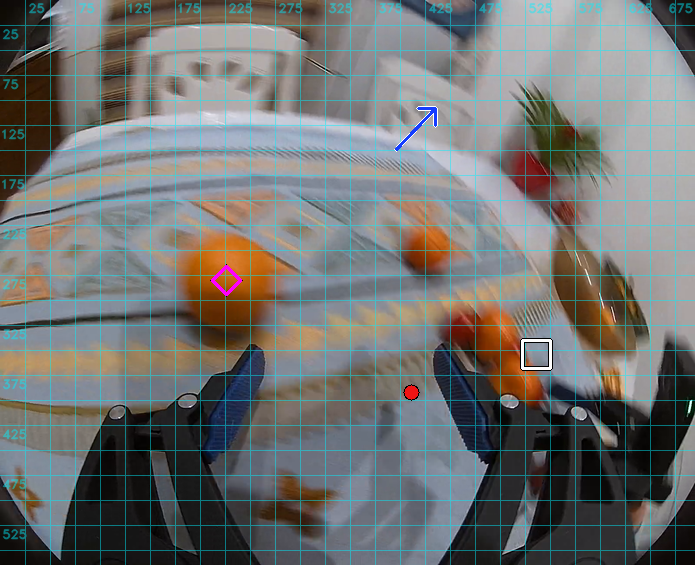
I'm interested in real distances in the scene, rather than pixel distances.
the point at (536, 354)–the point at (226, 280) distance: 29cm
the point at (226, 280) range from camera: 12cm
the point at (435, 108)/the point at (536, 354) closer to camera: the point at (536, 354)
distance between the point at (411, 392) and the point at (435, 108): 75cm
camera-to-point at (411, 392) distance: 16cm
